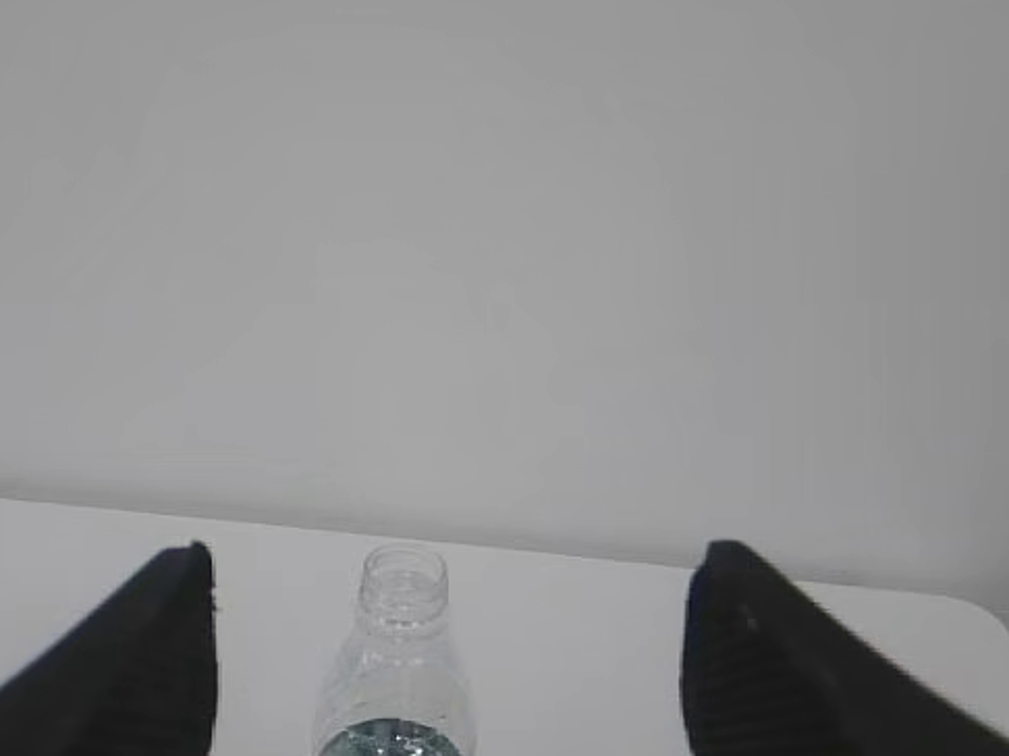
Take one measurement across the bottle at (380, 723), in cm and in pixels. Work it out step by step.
Physical size: about 5.4 cm
Opposite edges: (316, 719), (473, 730)
Size in the image = sqrt((473 - 316)^2 + (730 - 719)^2) = 157 px
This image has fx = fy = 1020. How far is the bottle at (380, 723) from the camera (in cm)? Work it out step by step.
Distance from the camera = focal length * physical size / size in the image = 1020 * 5.4 / 157 = 35.1 cm
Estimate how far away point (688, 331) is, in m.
0.586
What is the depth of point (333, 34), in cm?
52.8
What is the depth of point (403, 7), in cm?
51.8
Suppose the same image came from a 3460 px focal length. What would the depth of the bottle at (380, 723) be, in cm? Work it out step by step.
Distance from the camera = focal length * physical size / size in the image = 3460 * 5.4 / 157 = 119.0 cm
